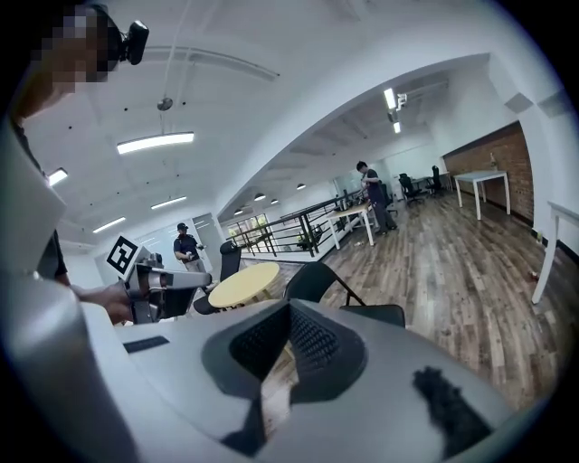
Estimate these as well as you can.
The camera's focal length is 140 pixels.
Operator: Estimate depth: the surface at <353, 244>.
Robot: 2.73 m
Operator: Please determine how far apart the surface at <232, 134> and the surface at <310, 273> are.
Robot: 3.71 m
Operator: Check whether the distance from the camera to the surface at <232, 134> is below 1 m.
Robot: No
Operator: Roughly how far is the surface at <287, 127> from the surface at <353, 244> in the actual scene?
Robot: 2.55 m
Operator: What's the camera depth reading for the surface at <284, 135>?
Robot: 1.99 m
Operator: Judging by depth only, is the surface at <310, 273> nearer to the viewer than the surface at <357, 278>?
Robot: Yes
